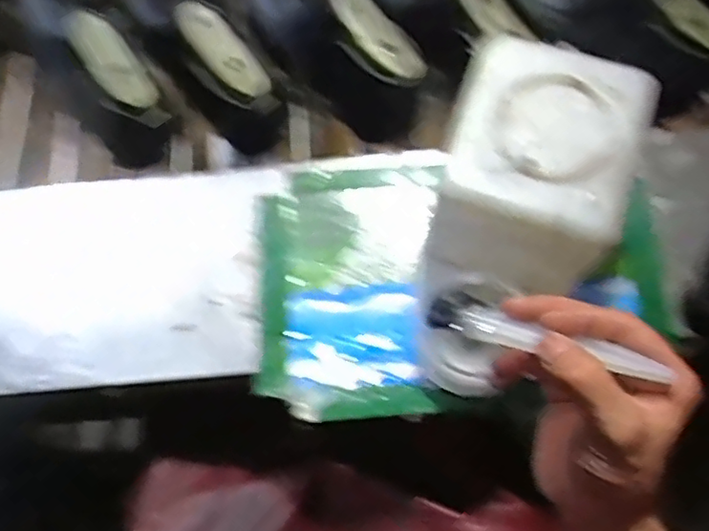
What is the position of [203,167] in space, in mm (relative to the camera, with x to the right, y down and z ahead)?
(-174, -113, 721)

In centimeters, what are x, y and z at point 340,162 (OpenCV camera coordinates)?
(-1.4, -10.3, 62.8)

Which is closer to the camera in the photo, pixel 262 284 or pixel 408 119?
pixel 262 284

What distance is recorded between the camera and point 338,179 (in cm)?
61.4

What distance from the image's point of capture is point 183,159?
28.45 inches

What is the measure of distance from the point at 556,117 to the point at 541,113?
0.012 metres

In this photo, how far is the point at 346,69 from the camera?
665 millimetres

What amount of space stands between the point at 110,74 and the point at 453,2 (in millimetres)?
347

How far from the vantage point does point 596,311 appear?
368mm

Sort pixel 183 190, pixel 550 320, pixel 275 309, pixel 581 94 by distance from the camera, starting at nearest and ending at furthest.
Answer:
pixel 550 320, pixel 581 94, pixel 275 309, pixel 183 190

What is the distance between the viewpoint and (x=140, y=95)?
0.605 metres

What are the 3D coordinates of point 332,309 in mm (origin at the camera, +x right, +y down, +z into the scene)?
(-21, 41, 581)

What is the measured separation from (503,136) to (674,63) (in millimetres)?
391

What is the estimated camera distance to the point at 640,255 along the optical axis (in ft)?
1.878

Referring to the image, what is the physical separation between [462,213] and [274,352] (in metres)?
0.218

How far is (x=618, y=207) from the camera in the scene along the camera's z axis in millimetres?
440

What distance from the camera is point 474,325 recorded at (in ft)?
1.212

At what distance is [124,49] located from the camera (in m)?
0.624

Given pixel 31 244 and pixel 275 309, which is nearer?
pixel 275 309

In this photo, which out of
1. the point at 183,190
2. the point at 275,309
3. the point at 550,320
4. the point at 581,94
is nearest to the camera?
the point at 550,320

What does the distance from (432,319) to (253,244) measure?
272 mm

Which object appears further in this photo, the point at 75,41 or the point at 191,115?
the point at 191,115

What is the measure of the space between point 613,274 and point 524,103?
0.677 feet
